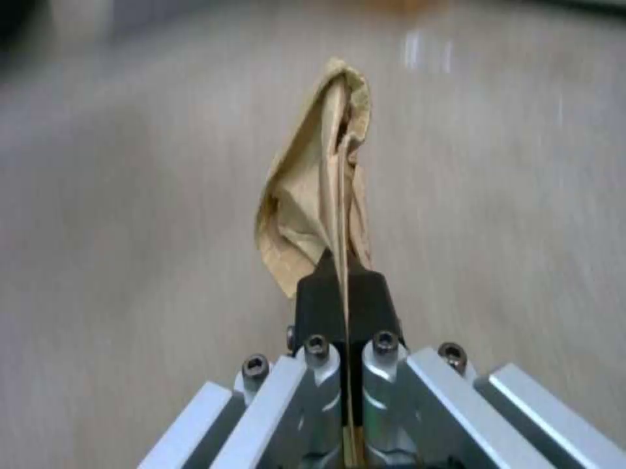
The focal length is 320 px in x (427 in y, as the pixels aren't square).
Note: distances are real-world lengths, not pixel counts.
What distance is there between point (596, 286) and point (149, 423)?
448 millimetres

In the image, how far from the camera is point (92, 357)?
307mm

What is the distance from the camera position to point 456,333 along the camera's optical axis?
310 millimetres

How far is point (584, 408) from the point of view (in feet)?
0.859

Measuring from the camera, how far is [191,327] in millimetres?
324

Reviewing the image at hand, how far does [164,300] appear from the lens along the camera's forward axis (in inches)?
13.72

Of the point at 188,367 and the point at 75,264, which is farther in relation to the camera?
the point at 75,264

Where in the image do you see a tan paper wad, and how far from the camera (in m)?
[319,201], 0.164 m

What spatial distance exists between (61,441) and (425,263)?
0.363 metres

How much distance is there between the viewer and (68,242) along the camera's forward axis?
1.353ft

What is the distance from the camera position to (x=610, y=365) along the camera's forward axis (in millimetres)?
283

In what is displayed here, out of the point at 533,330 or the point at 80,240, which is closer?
the point at 533,330

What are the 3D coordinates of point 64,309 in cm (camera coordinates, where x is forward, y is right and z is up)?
(34.6, -27.0, -6.4)

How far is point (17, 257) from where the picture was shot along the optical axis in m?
0.399

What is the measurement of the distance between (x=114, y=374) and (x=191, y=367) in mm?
71

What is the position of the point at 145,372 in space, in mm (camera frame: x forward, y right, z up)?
(295, -155, -98)

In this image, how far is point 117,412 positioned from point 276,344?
0.142 m
